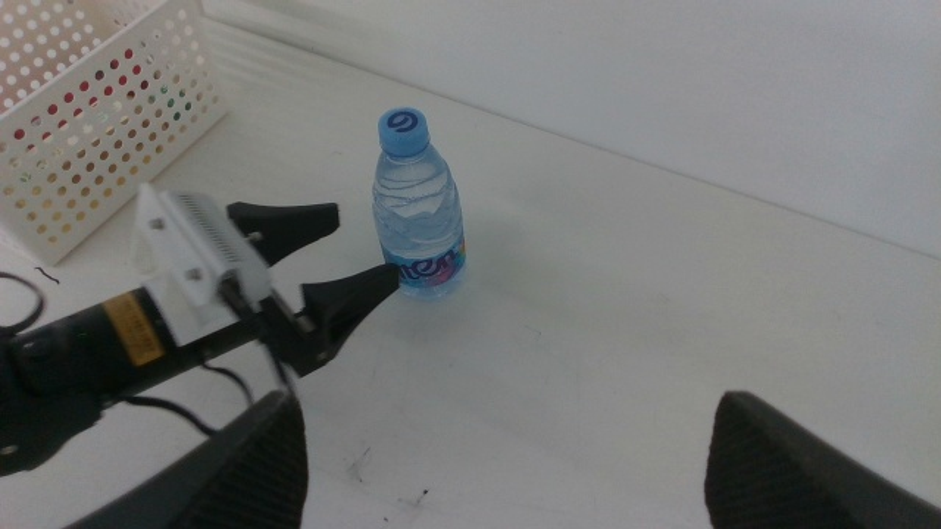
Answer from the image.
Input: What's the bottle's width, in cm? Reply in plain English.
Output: The width across the bottle works out to 6.4 centimetres.
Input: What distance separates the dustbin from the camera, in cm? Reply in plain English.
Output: The dustbin is at a depth of 53.3 centimetres.
